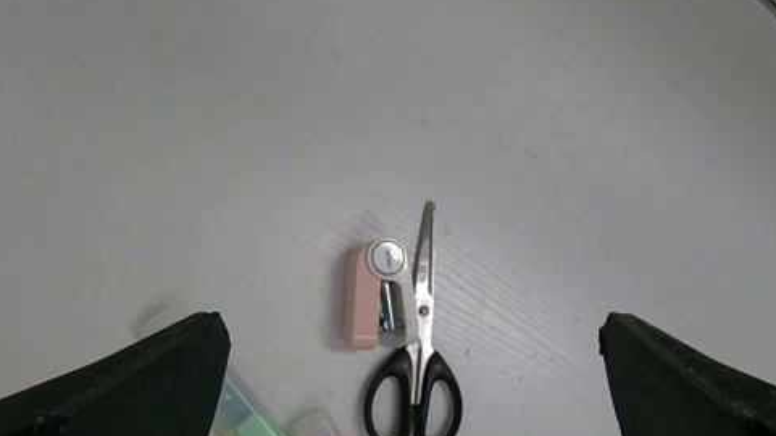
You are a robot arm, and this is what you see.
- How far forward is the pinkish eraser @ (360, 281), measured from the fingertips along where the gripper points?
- Approximately 5.4 in.
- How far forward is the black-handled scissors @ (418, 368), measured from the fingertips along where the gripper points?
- Approximately 4.4 in.
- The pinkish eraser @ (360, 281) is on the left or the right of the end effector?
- Going by the photo, left.
